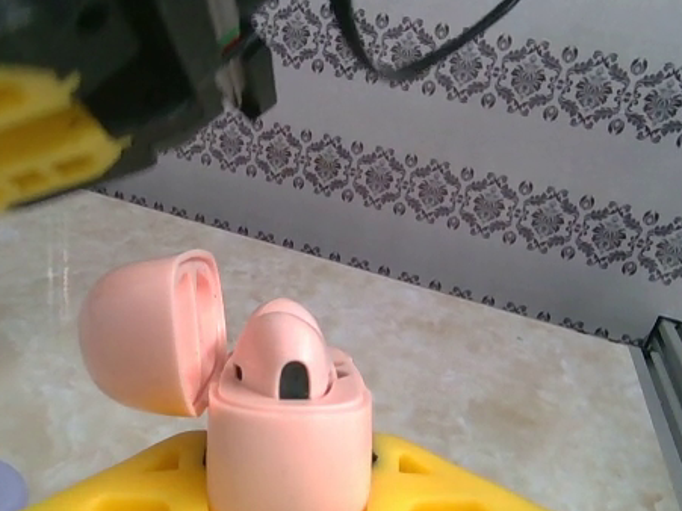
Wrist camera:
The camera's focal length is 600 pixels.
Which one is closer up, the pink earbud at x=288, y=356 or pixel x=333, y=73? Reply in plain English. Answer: Of the two, the pink earbud at x=288, y=356 and pixel x=333, y=73, the one nearest the camera is the pink earbud at x=288, y=356.
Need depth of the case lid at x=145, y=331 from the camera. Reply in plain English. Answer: Along the camera's viewing axis, the case lid at x=145, y=331 is 67 millimetres out.
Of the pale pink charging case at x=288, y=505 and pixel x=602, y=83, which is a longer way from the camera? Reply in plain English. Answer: As for the pale pink charging case at x=288, y=505 and pixel x=602, y=83, the farther away is pixel x=602, y=83.
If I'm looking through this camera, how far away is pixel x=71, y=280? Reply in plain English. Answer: Pixel x=71, y=280 appears at a camera distance of 486 millimetres.
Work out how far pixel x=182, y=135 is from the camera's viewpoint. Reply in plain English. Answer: The image puts pixel x=182, y=135 at a depth of 137 millimetres.
